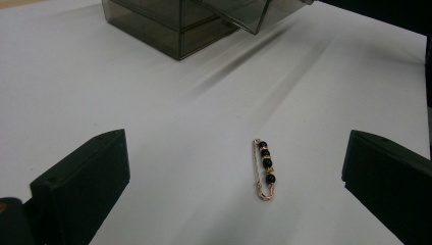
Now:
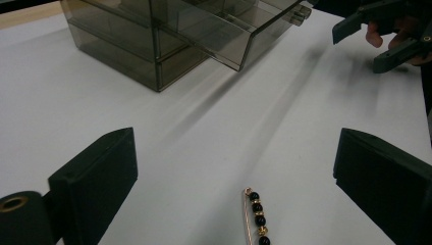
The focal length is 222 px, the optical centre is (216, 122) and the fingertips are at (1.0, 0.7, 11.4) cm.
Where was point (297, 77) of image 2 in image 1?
[310, 53]
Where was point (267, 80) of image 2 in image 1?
[282, 54]
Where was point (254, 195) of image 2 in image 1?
[262, 144]
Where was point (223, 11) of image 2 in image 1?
out of view
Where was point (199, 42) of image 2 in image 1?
[220, 10]
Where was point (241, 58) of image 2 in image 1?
[258, 23]
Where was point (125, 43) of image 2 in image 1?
[153, 14]
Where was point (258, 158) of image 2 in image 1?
[267, 118]
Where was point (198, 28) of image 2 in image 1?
[222, 1]
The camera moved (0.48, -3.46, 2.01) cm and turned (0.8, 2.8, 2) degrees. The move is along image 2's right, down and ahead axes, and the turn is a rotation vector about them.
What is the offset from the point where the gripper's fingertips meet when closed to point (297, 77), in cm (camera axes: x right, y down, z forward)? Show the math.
Match in image 1: (310, 53)
Lens distortion: small
Without the rotation = (310, 53) rotated by (-0.8, -2.8, -2) degrees = (295, 55)
Disparity in y = 55 − 77 = -22 px
Pixels from centre = 55 − 122 = -67 px
Depth = (focal length × move down − pixels from centre × move ahead) / disparity = (222 × (-3.46) − (-67) × 2.01) / (-22) = (-768.12 − (-134.67)) / (-22) = -633.45 / (-22) = 28.8 cm
Right of the camera = (x − centre x) × depth / focal length = (297 − 216) × 28.8 / 222 = 10.5 cm
Down from the camera = (y − centre y) × depth / focal length = (77 − 122) × 28.8 / 222 = -5.8 cm
Offset = (right, down, depth) − fingertips = (10.5, -5.8, 28.8) − (1.0, 0.7, 11.4) = (9.5, -6.5, 17.4) cm
Would the fingertips close on that exact spot? no
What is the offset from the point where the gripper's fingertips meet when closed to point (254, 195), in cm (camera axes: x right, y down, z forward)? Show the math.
Match in image 1: (262, 144)
Lens distortion: small
Without the rotation = (262, 144) rotated by (-0.8, -2.8, -2) degrees = (252, 146)
Disparity in y = 146 − 195 = -49 px
Pixels from centre = 146 − 122 = 24 px
Depth = (focal length × move down − pixels from centre × move ahead) / disparity = (222 × (-3.46) − 24 × 2.01) / (-49) = (-768.12 − 48.24) / (-49) = -816.36 / (-49) = 16.7 cm
Right of the camera = (x − centre x) × depth / focal length = (254 − 216) × 16.7 / 222 = 2.9 cm
Down from the camera = (y − centre y) × depth / focal length = (195 − 122) × 16.7 / 222 = 5.5 cm
Offset = (right, down, depth) − fingertips = (2.9, 5.5, 16.7) − (1.0, 0.7, 11.4) = (1.9, 4.8, 5.3) cm
Would the fingertips close on that exact spot? no
